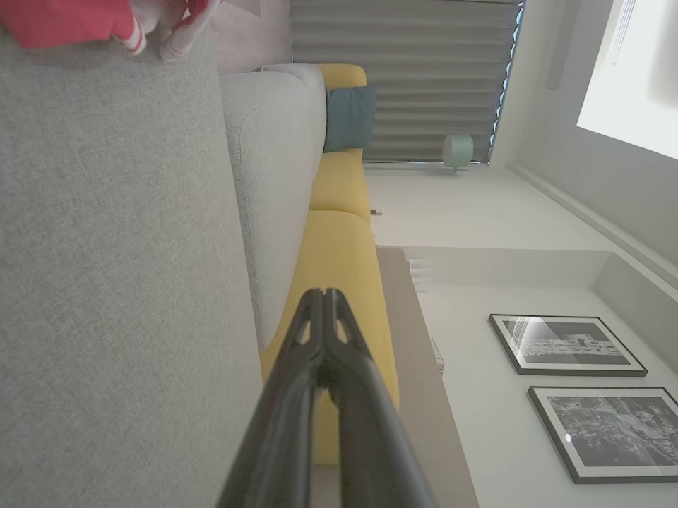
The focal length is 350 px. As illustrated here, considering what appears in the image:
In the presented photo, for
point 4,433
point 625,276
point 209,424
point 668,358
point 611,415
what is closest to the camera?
point 4,433

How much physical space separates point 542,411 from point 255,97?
1.576m

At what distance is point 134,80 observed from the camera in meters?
0.198

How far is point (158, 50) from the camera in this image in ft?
0.737

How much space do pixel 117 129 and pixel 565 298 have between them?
2.519 m

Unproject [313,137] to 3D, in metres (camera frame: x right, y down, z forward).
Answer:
(-0.114, -0.505, 1.521)

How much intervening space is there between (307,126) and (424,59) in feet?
8.697

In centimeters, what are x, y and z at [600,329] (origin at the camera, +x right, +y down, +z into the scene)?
(140.5, 40.5, 187.2)

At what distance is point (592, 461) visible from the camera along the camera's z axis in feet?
4.005

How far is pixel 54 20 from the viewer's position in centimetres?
11.8

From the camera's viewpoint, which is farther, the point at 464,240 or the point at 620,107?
the point at 620,107

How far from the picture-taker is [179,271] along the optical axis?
0.820 feet

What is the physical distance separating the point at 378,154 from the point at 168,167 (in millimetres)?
3738

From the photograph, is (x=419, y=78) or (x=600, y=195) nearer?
(x=600, y=195)

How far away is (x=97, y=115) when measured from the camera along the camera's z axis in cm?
16.8

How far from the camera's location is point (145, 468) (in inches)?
8.16

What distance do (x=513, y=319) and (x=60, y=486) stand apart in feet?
6.868

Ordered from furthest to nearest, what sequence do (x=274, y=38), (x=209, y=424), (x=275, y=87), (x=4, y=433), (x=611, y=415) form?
(x=274, y=38), (x=611, y=415), (x=275, y=87), (x=209, y=424), (x=4, y=433)

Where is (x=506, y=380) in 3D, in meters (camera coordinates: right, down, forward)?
(0.767, 0.582, 1.585)

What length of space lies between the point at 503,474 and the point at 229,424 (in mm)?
1252

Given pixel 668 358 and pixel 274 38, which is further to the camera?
pixel 274 38

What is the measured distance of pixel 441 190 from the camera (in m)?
3.092

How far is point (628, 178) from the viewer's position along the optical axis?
2.329 meters
